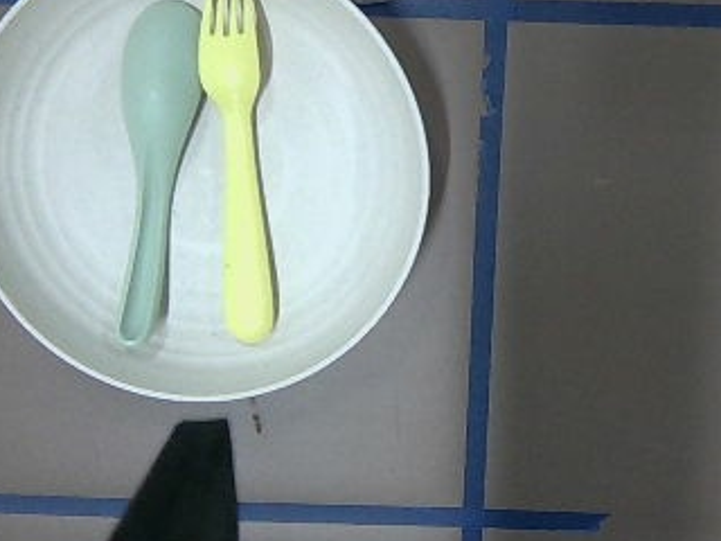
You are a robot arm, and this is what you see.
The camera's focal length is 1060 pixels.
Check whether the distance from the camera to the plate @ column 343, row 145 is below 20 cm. no
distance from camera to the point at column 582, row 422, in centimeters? Looks like 49.1 cm.
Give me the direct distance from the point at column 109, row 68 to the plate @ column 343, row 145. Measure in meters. 0.107 m or so.
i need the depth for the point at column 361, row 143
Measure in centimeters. 46.3 cm from the camera.
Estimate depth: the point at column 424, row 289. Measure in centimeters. That's 48.4 cm.
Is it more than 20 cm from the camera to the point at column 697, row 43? yes
